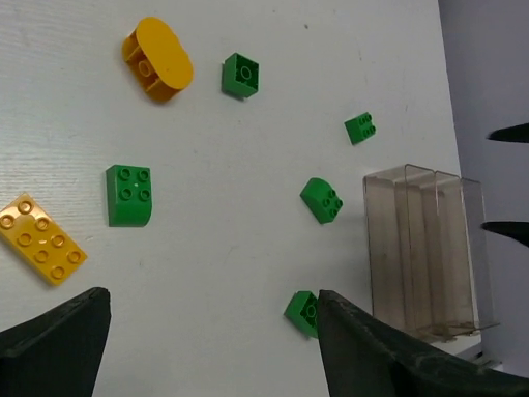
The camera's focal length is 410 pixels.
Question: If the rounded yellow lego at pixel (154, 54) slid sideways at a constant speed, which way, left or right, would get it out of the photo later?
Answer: Right.

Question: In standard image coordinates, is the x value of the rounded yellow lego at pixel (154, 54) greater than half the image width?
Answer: No.

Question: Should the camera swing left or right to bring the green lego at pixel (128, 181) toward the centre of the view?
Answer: Left.

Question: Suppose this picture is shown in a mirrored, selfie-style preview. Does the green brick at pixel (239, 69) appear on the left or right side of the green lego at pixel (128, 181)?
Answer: Left.

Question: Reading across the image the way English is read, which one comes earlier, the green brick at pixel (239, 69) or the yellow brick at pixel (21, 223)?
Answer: The yellow brick.

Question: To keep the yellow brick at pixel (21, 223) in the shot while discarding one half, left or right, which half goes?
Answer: Right.

